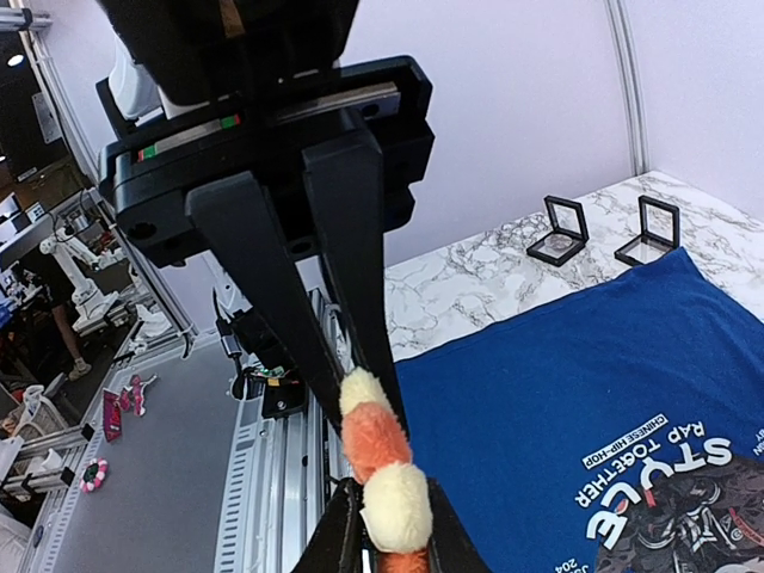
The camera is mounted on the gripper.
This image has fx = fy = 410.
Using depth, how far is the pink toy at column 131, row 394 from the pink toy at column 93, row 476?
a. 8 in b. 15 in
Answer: a
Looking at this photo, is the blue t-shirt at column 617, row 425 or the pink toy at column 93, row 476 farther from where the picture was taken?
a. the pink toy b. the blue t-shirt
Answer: a
